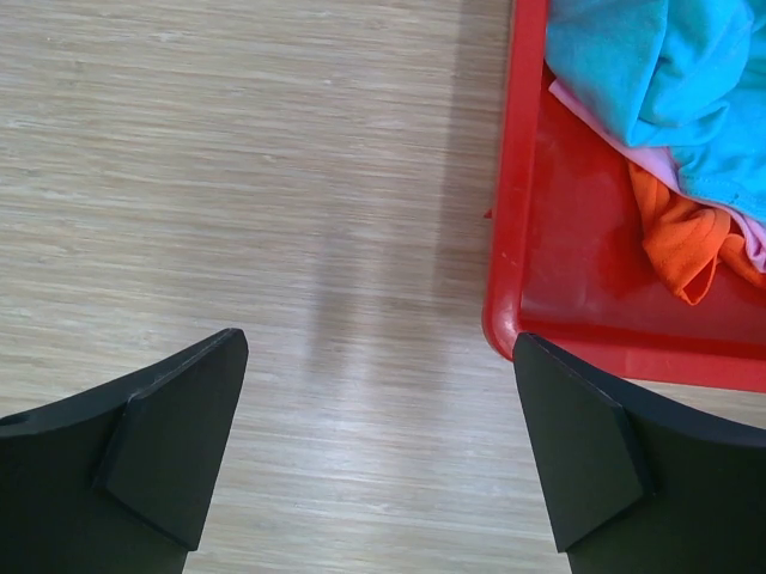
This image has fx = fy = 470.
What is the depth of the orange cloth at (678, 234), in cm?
23.5
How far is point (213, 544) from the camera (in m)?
0.271
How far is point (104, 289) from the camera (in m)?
0.276
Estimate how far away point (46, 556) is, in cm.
6.8
